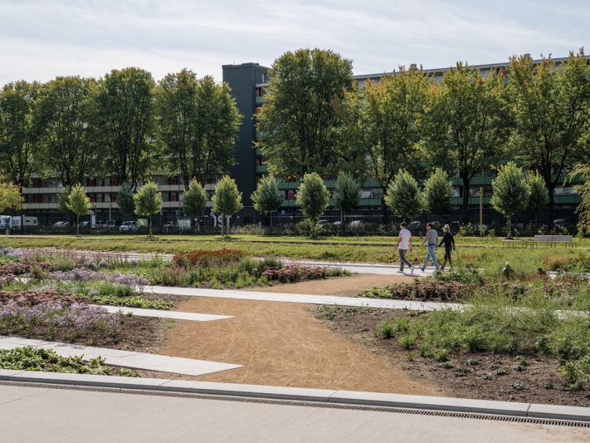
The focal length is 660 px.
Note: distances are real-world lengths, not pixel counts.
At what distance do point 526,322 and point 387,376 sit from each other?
3.14 meters

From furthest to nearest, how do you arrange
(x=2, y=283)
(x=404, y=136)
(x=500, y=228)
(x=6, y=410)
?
(x=404, y=136) > (x=500, y=228) > (x=2, y=283) > (x=6, y=410)

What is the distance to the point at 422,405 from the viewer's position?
7649 mm

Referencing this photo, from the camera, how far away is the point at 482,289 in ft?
48.8

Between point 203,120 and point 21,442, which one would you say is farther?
point 203,120

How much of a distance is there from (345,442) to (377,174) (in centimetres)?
5839

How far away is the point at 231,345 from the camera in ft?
38.3

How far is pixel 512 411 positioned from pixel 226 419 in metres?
3.19

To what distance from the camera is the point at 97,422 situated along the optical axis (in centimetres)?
705

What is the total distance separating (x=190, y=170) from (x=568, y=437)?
70883 mm

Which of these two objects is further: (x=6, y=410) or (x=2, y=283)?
(x=2, y=283)

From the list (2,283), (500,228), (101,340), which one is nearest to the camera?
(101,340)

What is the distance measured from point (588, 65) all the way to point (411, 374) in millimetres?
55161

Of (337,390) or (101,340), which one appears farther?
(101,340)

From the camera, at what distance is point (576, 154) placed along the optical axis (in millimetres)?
56011

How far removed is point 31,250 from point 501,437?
115ft

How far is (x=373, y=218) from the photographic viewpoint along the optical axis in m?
79.2

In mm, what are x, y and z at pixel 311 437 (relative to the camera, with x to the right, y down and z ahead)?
(165, 2139, 6532)

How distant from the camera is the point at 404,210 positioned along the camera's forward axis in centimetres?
5199

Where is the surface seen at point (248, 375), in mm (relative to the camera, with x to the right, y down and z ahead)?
(-671, 2218, 9512)

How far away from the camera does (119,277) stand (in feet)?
63.4

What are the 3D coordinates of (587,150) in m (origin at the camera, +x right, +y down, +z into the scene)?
(24.92, -6.02, 56.33)

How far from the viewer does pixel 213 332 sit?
12843 mm
